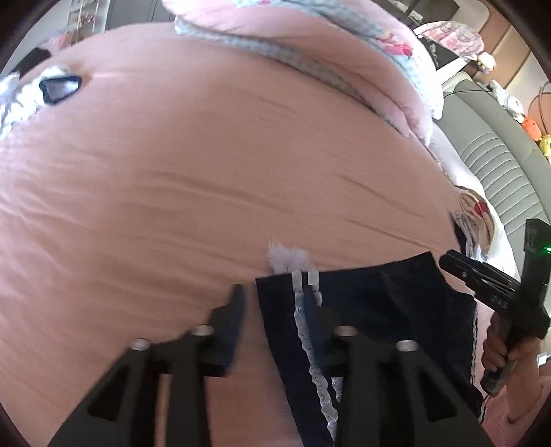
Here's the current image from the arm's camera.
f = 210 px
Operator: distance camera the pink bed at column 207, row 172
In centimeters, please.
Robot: about 15.5cm
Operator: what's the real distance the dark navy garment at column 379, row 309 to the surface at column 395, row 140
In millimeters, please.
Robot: about 425mm
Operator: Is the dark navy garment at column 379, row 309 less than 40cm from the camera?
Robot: yes
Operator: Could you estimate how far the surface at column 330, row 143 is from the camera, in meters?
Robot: about 0.250m
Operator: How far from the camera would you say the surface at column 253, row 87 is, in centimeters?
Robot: about 26.5cm
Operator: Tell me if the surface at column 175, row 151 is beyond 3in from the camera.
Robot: yes
